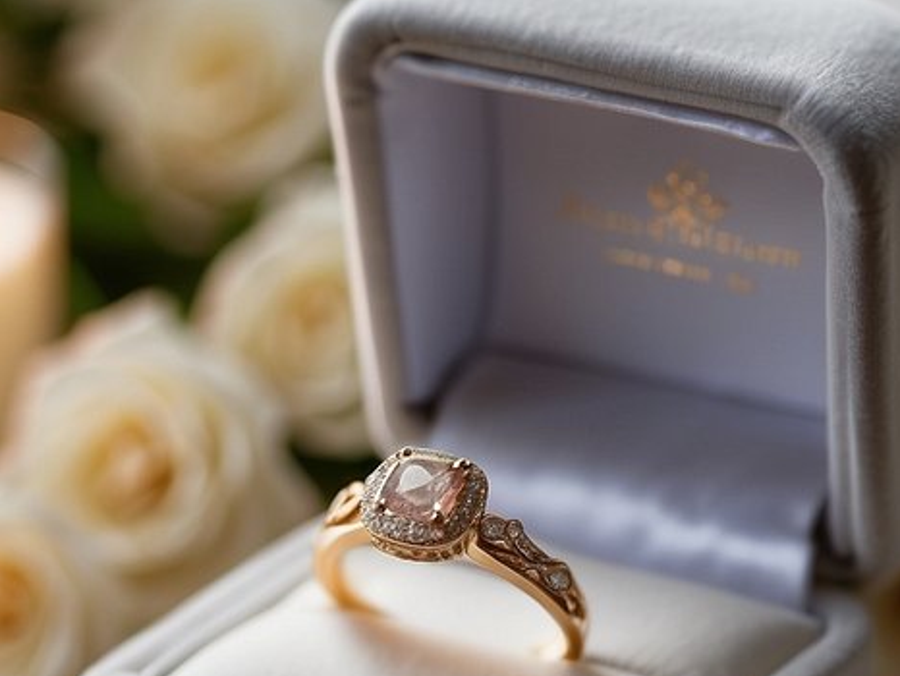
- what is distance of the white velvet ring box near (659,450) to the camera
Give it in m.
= 0.380
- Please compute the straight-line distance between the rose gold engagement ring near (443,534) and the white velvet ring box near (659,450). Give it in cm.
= 4.0
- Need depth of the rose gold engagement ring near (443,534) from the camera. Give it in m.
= 0.346
